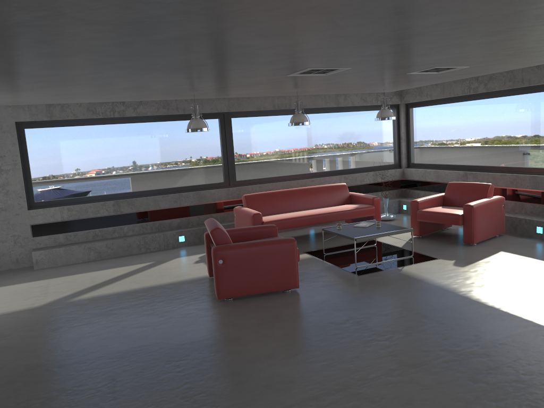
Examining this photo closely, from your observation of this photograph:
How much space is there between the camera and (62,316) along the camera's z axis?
5.56 m

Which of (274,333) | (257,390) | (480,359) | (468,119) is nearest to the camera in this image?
(257,390)

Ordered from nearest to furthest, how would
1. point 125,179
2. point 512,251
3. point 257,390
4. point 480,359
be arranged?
point 257,390
point 480,359
point 512,251
point 125,179

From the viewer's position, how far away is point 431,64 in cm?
557

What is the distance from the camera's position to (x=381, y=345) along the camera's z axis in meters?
4.24

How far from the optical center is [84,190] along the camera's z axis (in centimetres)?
848

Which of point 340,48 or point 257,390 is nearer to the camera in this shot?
point 257,390

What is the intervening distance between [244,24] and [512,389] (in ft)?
10.4

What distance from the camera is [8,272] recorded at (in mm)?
7821

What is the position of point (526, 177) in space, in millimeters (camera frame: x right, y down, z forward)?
(4365, -451, 8072)

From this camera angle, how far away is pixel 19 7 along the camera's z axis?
7.61 ft

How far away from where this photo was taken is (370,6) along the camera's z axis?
2763 mm

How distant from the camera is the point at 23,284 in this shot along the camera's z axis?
703 centimetres

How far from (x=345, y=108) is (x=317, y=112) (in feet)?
2.25

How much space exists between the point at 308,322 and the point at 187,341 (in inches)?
48.7

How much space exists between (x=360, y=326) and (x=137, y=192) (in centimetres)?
554

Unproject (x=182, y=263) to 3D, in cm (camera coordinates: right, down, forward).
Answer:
(-145, 96, 762)

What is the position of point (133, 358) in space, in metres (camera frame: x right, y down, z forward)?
(-1.28, 1.42, 4.33)

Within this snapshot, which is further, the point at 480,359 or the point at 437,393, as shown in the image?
the point at 480,359

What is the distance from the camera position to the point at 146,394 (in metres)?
3.69

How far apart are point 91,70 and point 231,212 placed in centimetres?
539

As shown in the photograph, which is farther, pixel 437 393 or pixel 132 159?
pixel 132 159

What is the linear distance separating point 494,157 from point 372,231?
3496 millimetres
